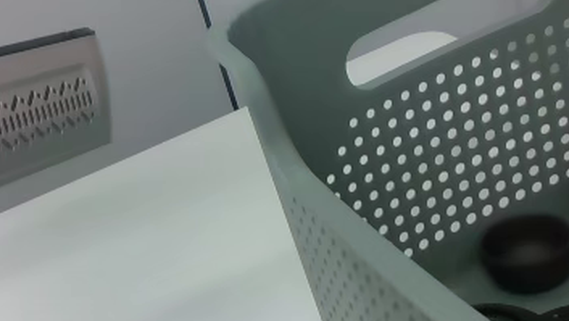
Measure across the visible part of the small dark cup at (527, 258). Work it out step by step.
Physical span ≈ 4.2 cm
Edge pixels: (527, 215), (527, 292)
Span in pixels = 292 − 215 = 77 px
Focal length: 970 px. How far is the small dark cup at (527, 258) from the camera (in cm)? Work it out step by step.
Distance = focal length × physical span / span in pixels = 970 × 4.2 / 77 = 52.9 cm
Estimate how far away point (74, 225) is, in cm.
72.2
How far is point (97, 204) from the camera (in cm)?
73.8
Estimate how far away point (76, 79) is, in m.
0.351
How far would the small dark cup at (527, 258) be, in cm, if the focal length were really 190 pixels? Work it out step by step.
Distance = focal length × physical span / span in pixels = 190 × 4.2 / 77 = 10.4 cm
